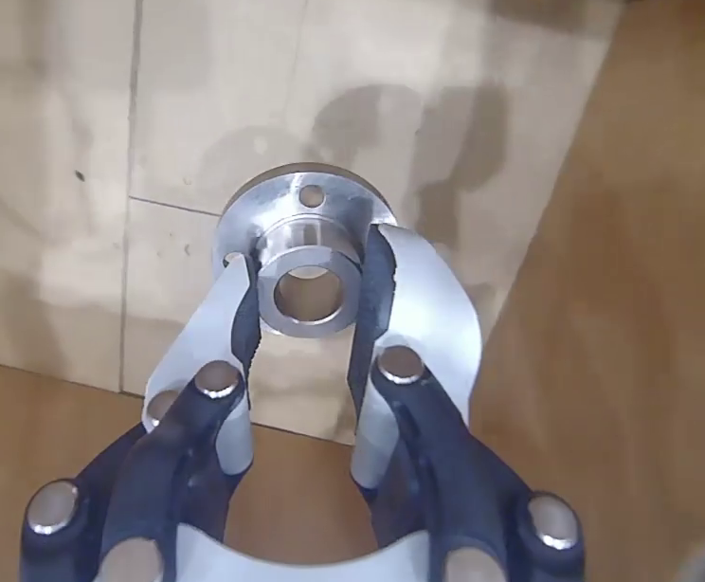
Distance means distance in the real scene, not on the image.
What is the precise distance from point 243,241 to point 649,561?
0.130 m

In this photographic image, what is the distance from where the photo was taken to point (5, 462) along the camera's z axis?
18.7cm

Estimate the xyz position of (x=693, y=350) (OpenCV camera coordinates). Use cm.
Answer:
(7.8, 1.4, 10.7)

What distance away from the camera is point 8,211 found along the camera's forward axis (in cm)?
19.3

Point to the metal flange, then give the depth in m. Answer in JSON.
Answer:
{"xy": [292, 232], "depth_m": 0.128}

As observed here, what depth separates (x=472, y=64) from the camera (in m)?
0.167

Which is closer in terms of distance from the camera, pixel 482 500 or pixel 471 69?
pixel 482 500

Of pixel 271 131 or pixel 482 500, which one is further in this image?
pixel 271 131

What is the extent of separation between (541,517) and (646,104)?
0.127m

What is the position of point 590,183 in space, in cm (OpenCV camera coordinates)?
(8.2, -3.7, 16.1)

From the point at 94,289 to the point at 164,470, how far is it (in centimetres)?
17.3

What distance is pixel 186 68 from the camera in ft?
0.549

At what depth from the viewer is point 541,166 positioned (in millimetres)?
183

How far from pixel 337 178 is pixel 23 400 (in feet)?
0.671

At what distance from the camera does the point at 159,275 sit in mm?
207

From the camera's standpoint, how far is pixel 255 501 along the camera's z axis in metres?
0.207

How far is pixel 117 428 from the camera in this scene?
0.220 meters

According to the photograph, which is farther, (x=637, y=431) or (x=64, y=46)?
(x=64, y=46)
